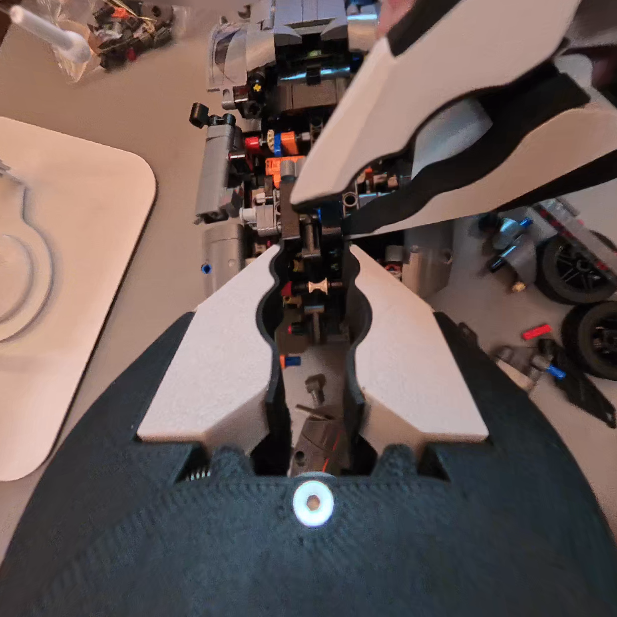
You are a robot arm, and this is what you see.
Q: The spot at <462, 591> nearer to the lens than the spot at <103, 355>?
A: Yep
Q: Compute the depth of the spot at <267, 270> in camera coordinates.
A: 11.2 cm
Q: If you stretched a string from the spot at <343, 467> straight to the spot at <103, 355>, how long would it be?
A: 16.7 cm
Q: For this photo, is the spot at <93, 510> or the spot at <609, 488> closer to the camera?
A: The spot at <93, 510>
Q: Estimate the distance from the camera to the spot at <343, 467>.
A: 18.7 cm
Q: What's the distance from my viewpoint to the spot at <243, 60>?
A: 16.1 cm
